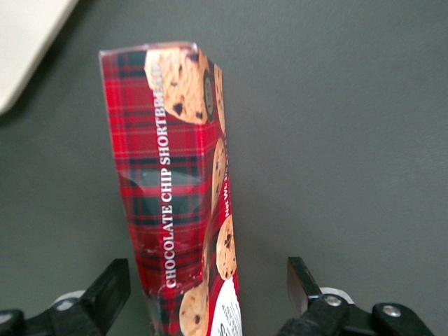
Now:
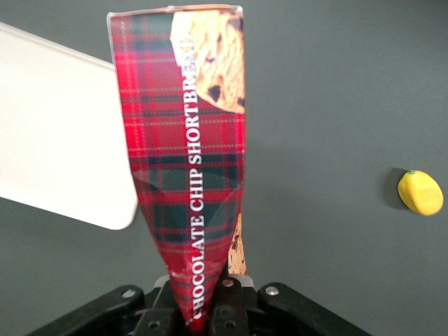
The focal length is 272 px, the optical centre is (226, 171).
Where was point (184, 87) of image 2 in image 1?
moved
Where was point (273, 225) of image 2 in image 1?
[343, 245]
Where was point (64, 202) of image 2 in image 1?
out of view
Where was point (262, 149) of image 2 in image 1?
[387, 64]
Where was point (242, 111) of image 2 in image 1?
moved
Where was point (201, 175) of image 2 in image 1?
moved
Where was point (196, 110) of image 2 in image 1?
moved
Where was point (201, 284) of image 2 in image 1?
moved
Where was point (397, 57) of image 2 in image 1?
out of view
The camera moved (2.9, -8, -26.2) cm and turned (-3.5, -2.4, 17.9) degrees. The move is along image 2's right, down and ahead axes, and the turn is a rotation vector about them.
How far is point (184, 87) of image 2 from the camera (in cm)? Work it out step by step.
Match in image 1: it moved, so can't triangulate
Depth: about 8.3 cm
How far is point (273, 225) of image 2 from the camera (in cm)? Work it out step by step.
Match in image 1: (343, 245)
Lens distortion: small
Without the rotation = (343, 245) rotated by (3.5, 2.4, -17.9) degrees = (370, 188)
Disparity in x = 370 - 273 = 97 px
Pixels from centre = 370 - 226 = 144 px
Depth = (focal length * move right - pixels from centre * move ahead) / disparity = (272 * 2.9 - 144 * (-26.2)) / 97 = (788.8 - (-3772.8)) / 97 = 4561.6 / 97 = 47.0 cm
